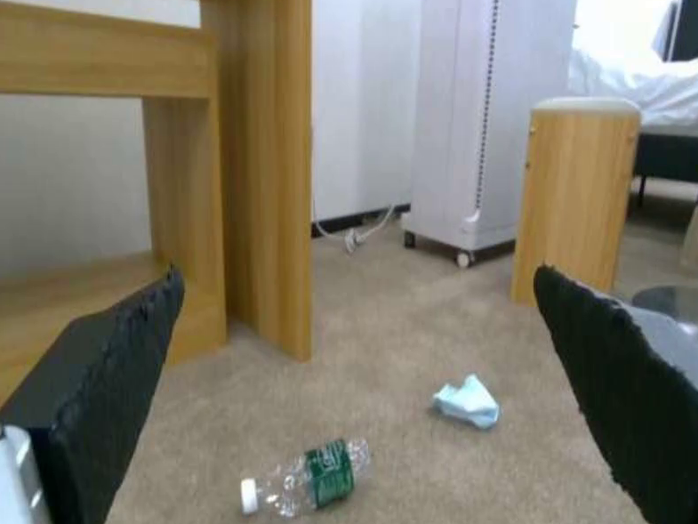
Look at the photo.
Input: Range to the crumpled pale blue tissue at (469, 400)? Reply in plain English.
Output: Somewhere near 60.3 centimetres.
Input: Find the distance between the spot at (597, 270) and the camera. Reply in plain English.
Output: The depth is 93.9 centimetres.
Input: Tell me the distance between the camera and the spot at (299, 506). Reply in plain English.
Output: Maybe 46.0 centimetres.
